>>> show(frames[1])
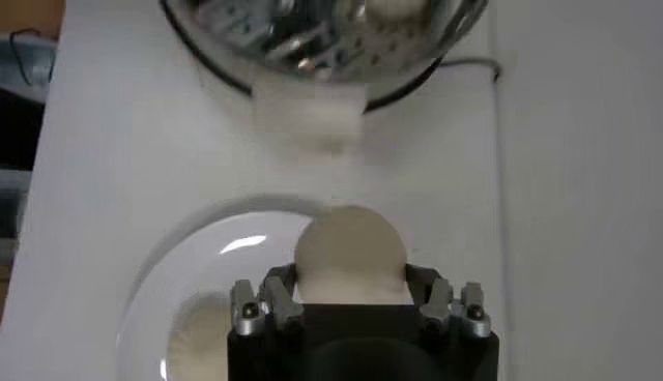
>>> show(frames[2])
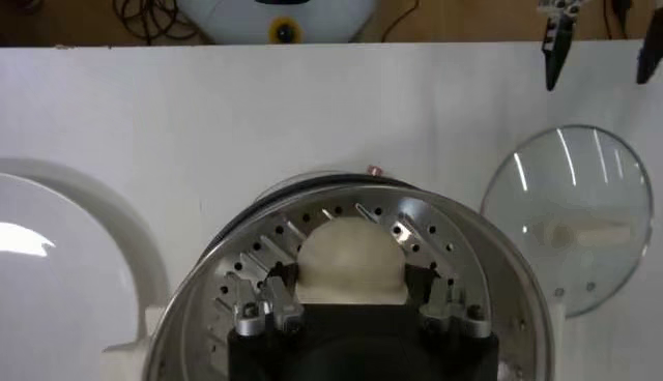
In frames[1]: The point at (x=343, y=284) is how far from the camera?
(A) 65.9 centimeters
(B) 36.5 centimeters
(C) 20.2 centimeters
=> (C)
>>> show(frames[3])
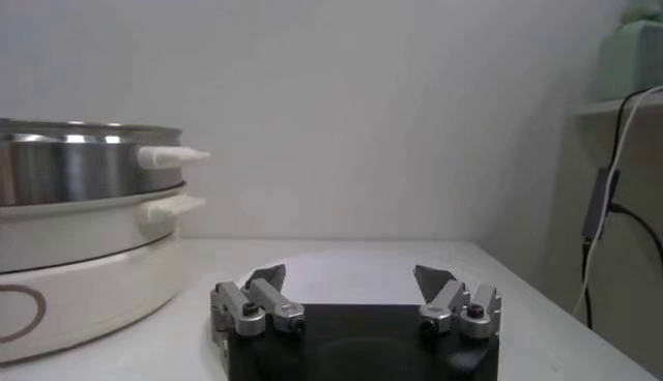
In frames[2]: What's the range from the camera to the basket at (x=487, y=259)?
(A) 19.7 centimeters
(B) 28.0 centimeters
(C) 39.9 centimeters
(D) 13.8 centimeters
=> (B)
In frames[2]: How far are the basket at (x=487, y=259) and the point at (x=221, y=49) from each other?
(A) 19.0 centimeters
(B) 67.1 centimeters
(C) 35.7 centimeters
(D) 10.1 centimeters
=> (C)
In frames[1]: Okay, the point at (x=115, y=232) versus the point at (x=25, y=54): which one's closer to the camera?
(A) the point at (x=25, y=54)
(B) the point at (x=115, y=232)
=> (B)
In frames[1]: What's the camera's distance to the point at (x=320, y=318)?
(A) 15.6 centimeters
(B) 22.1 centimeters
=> (A)
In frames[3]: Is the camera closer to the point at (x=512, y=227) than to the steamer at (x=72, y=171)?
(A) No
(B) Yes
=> (A)
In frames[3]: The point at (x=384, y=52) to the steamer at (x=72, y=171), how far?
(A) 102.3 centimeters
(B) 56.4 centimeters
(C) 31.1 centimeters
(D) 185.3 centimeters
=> (B)
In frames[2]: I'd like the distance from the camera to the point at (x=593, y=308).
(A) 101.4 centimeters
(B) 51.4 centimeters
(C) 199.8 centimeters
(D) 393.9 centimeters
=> (B)
